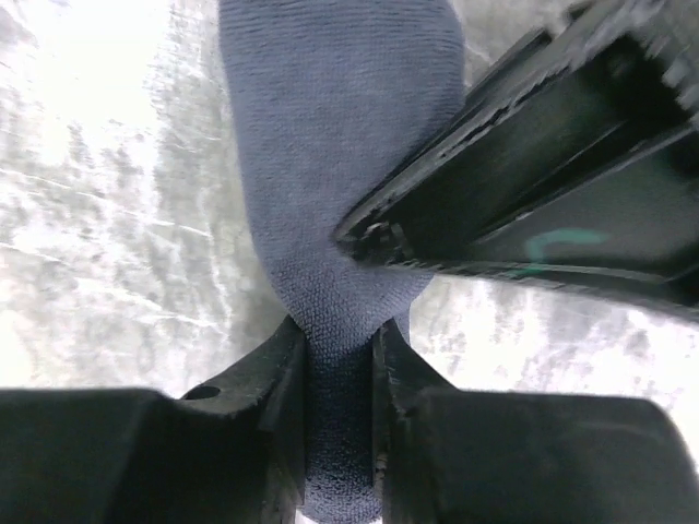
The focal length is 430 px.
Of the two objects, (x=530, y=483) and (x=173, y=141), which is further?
(x=173, y=141)

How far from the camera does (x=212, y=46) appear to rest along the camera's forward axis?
133 mm

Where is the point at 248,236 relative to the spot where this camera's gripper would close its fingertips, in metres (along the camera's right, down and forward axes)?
(-0.034, -0.027, 0.004)

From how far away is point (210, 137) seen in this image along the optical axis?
14.0 cm

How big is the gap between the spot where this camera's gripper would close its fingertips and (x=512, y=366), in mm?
101

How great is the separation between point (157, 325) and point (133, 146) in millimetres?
62

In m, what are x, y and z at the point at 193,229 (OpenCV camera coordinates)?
(-0.056, -0.010, 0.147)

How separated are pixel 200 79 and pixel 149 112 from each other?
0.019 meters

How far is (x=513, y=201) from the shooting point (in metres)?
0.101

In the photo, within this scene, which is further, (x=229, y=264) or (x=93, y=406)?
(x=229, y=264)

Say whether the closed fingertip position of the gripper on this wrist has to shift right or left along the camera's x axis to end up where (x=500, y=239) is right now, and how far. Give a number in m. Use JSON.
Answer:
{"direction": "right", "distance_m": 0.041}

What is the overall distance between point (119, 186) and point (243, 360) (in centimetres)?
8.1

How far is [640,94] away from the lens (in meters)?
0.079

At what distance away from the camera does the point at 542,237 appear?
10.3 centimetres

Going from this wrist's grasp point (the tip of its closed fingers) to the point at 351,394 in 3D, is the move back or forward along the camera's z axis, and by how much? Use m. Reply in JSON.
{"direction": "back", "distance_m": 0.032}

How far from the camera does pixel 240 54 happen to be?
0.345 feet

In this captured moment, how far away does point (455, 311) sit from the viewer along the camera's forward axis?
0.186 metres

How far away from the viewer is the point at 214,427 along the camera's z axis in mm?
50

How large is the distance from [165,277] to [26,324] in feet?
0.152

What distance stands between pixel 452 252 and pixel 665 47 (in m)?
0.059

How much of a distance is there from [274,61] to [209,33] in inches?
1.71

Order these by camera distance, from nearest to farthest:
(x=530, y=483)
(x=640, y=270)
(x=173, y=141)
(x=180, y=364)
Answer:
1. (x=530, y=483)
2. (x=640, y=270)
3. (x=173, y=141)
4. (x=180, y=364)

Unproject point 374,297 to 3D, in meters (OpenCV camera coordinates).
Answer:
(0.004, 0.010, 0.120)

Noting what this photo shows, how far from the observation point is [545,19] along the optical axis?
16.0 centimetres

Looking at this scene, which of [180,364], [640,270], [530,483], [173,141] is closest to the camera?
[530,483]

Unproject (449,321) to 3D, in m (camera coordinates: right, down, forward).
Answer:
(0.040, 0.027, 0.187)

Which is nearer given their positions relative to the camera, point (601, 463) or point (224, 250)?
point (601, 463)
